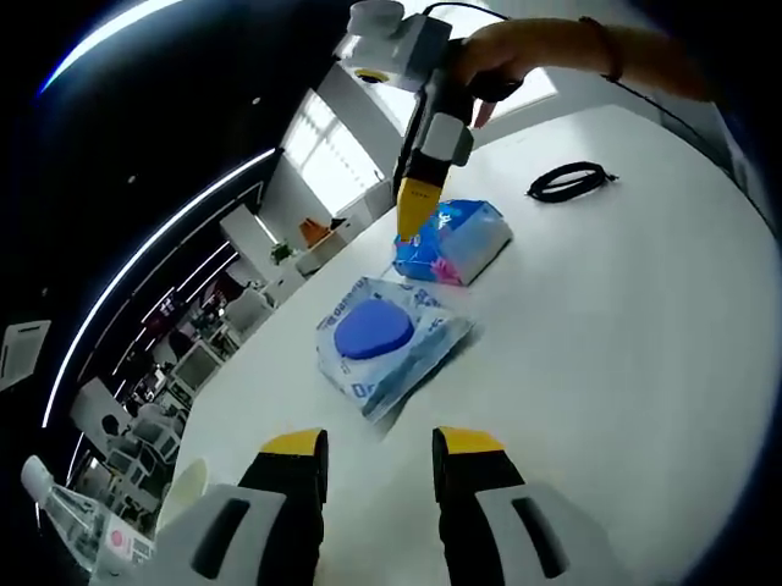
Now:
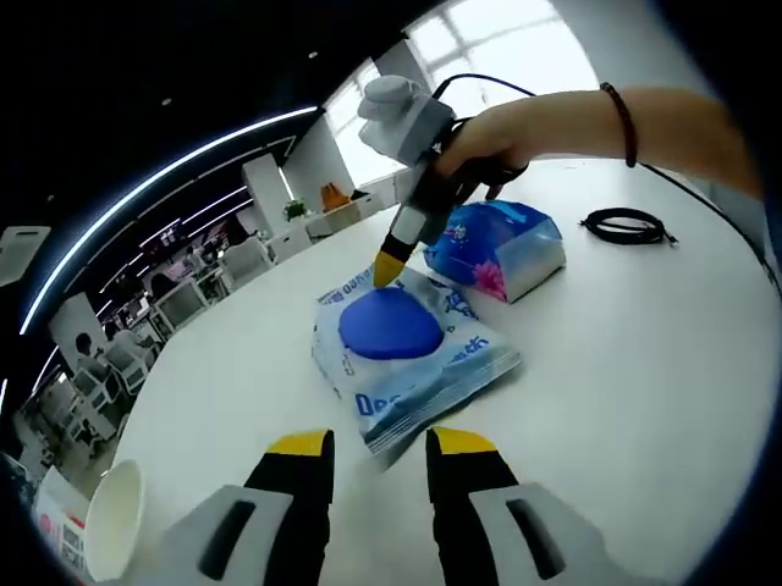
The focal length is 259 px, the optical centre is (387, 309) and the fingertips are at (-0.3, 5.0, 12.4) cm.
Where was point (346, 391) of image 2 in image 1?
[347, 385]
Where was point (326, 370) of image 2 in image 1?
[332, 376]
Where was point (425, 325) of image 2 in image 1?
[400, 321]
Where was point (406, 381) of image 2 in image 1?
[389, 366]
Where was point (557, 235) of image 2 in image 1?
[497, 214]
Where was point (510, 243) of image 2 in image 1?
[451, 236]
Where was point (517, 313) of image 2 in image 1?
[472, 291]
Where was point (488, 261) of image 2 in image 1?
[439, 258]
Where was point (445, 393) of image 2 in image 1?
[417, 367]
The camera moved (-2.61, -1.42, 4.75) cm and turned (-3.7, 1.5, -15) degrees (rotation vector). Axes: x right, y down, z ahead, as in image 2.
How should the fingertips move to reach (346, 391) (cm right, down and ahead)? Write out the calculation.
In image 1: (347, 385)
Lens distortion: small
With the camera's turn undone = (347, 385) rotated by (3.7, -1.5, 15) degrees = (325, 354)
Shift in y = 354 - 391 = -37 px
Pixels from centre = 354 - 309 = 45 px
Depth = (focal length * move down - pixels from centre * move ahead) / shift = (259 * (-1.42) - 45 * 4.75) / (-37) = (-367.78 - 213.75) / (-37) = -581.53 / (-37) = 15.7 cm
Right of the camera ~ -2.6 cm
Down from the camera ~ 5.2 cm
Offset = (right, down, depth) - fingertips = (-2.6, 5.2, 15.7) - (-0.3, 5.0, 12.4) = (-2.3, 0.2, 3.3) cm
Between the fingers? no
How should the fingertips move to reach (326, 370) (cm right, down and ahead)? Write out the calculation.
In image 1: (332, 376)
Lens distortion: small
With the camera's turn undone = (332, 376) rotated by (3.7, -1.5, 15) degrees = (312, 342)
Shift in y = 342 - 370 = -28 px
Pixels from centre = 342 - 309 = 33 px
Depth = (focal length * move down - pixels from centre * move ahead) / shift = (259 * (-1.42) - 33 * 4.75) / (-28) = (-367.78 - 156.75) / (-28) = -524.53 / (-28) = 18.7 cm
Right of the camera ~ -4.6 cm
Down from the camera ~ 4.6 cm
Offset = (right, down, depth) - fingertips = (-4.6, 4.6, 18.7) - (-0.3, 5.0, 12.4) = (-4.3, -0.4, 6.3) cm
Between the fingers? no
